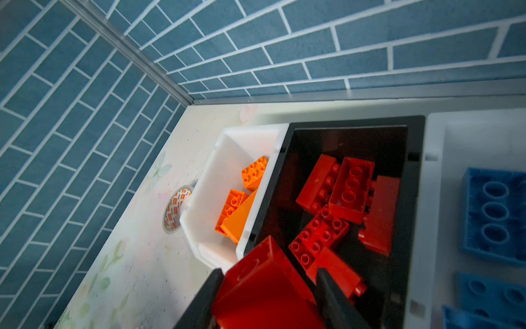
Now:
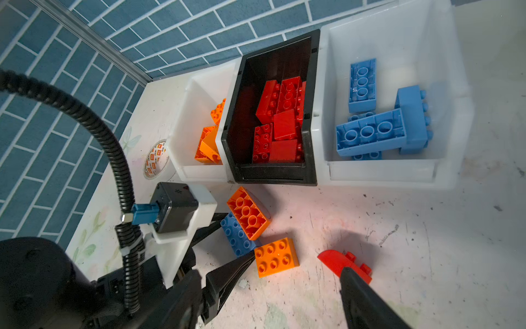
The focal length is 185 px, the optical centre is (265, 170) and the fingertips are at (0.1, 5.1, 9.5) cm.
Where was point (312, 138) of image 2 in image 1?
out of view
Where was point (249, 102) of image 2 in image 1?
[292, 184]
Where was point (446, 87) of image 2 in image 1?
out of view
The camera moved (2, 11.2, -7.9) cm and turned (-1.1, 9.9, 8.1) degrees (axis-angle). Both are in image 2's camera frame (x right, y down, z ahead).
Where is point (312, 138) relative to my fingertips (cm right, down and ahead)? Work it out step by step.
Same point in image 1: out of view, so can't triangulate
Depth by eye ≈ 19.6 cm
Right of the camera ≈ 5.0 cm
Down from the camera ≈ -3.2 cm
From the fingertips = (right, down, depth) - fingertips = (5.0, -3.2, 19.6) - (0.1, 5.1, 9.5) = (4.9, -8.3, 10.1) cm
Between the fingers? no
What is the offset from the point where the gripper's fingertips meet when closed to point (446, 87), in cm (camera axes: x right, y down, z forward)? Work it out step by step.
Same point in image 1: out of view, so can't triangulate
Depth by eye ≈ 15.9 cm
Right of the camera ≈ 15.6 cm
Down from the camera ≈ -6.7 cm
From the fingertips = (right, down, depth) - fingertips = (15.6, -6.7, 15.9) - (0.1, 5.1, 9.5) = (15.5, -11.8, 6.4) cm
Between the fingers? no
